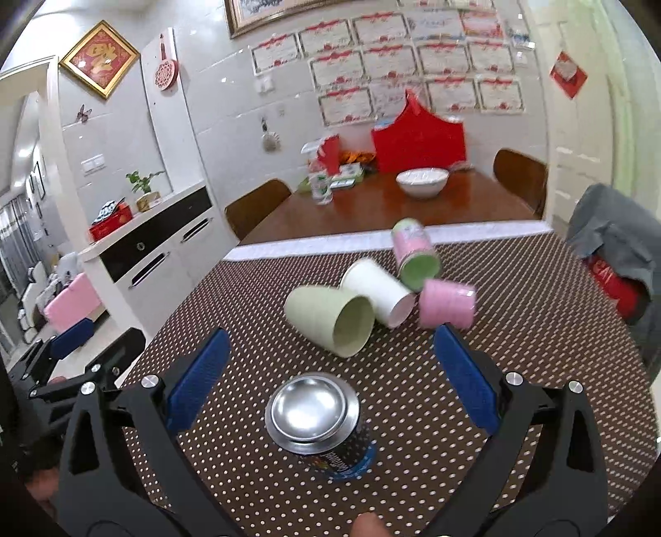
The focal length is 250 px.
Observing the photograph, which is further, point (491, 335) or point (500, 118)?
point (500, 118)

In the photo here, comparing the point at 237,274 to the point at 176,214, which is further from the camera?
the point at 176,214

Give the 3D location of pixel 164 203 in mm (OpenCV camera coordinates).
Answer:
(-918, -281, 1164)

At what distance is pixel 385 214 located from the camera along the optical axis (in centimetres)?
68.4

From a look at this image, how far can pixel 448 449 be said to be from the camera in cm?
17.0

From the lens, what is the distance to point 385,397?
244 mm

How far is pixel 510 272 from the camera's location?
355 millimetres

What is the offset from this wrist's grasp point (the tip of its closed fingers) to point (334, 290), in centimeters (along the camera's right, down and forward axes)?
(0.2, 0.8, 18.4)

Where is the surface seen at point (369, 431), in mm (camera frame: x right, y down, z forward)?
(38, 180, 212)

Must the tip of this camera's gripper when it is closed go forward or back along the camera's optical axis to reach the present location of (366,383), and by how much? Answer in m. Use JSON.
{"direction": "forward", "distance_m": 0.138}

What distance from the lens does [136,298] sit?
3.092 ft

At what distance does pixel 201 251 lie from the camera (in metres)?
1.440

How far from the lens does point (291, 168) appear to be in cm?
137.5

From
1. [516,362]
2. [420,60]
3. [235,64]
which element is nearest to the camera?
[516,362]

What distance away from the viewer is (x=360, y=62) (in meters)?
0.997

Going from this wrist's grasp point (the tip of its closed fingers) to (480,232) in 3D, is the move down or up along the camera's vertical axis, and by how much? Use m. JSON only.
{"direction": "up", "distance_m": 0.085}

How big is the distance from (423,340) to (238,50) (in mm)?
1613

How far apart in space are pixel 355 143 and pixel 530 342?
1217 millimetres

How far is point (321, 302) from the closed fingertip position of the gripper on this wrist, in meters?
0.172

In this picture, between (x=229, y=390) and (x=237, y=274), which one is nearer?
(x=229, y=390)

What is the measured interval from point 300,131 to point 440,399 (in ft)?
4.413

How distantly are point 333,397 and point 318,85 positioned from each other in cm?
135.8

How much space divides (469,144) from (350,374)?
1.278 meters

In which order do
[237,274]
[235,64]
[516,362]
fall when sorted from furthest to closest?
[235,64] → [237,274] → [516,362]

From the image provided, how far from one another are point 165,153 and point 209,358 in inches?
75.54

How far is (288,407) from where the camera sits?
144 mm

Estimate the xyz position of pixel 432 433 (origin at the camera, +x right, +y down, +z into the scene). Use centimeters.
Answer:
(10.0, 17.7, 19.1)
